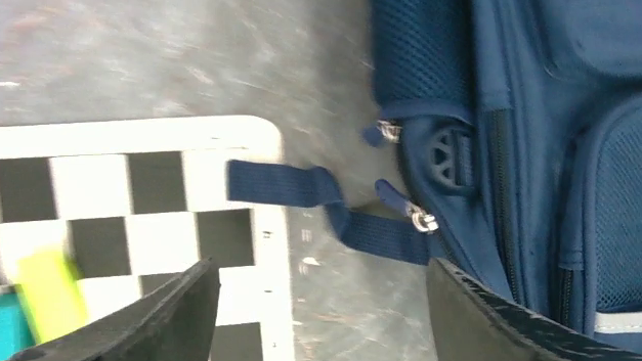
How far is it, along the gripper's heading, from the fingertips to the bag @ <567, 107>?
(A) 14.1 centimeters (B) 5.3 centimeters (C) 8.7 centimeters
C
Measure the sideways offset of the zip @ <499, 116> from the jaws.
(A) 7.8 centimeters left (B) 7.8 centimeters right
B
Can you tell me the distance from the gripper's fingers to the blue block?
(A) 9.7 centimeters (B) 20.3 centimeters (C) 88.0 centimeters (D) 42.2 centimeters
B
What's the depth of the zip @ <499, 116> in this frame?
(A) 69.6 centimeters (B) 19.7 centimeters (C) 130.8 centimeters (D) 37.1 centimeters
B
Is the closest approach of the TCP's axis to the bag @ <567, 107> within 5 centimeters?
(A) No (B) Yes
A
